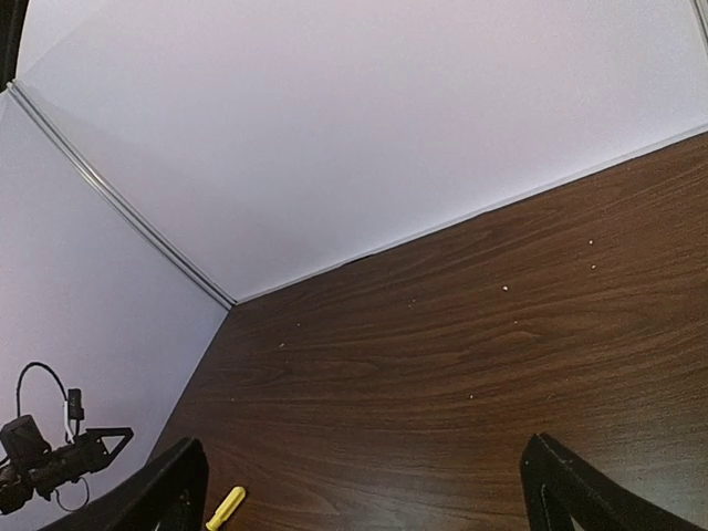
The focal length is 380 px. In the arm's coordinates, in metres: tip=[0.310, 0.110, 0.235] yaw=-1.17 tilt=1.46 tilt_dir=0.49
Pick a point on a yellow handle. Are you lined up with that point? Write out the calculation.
Yellow handle: at (237, 495)
Where the gripper would land if lowered vertically: below the picture
Error right in the picture ~ -0.374 m
Error up in the picture ~ 0.145 m
Picture right, in the arm's axes = (cos(yaw), sin(yaw)) = (cos(-1.17), sin(-1.17)) = (0.390, -0.921)
Picture up, in the arm's axes = (-sin(yaw), cos(yaw)) = (0.921, 0.390)
Move = error right * picture right + error up * picture up = -0.374 * (0.390, -0.921) + 0.145 * (0.921, 0.390) = (-0.012, 0.401) m
New position = tip + move = (0.310, 0.110) + (-0.012, 0.401) = (0.298, 0.511) m
Distance to move = sqrt((-0.012)**2 + 0.401**2) = 0.401 m
Lined up (within 0.02 m)? 0.401 >= 0.02, so no
